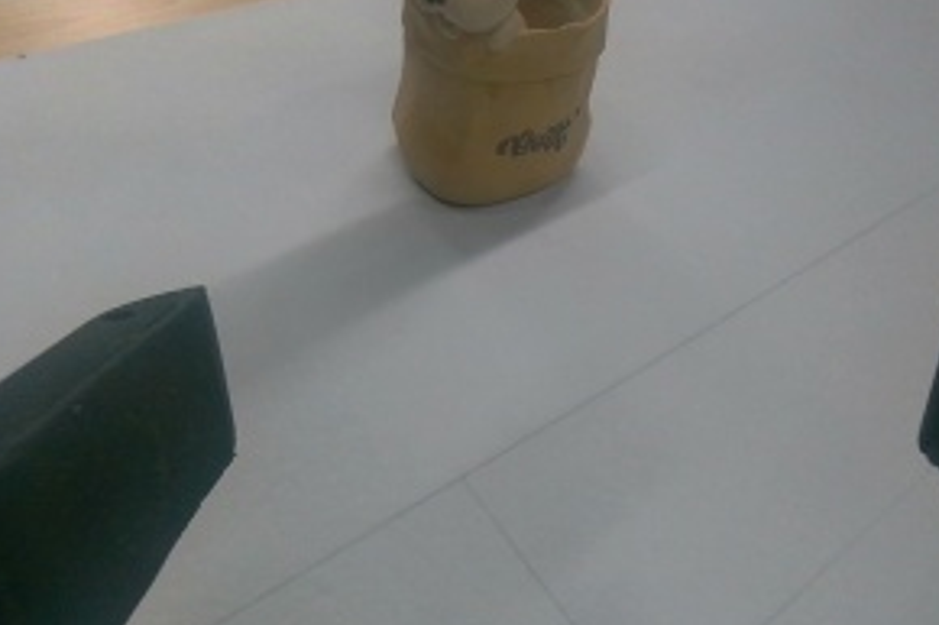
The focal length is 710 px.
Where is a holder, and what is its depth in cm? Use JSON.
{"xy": [503, 102], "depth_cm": 26.1}
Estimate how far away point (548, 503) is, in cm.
22.8
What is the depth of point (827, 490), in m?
0.243
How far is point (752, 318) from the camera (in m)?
0.286
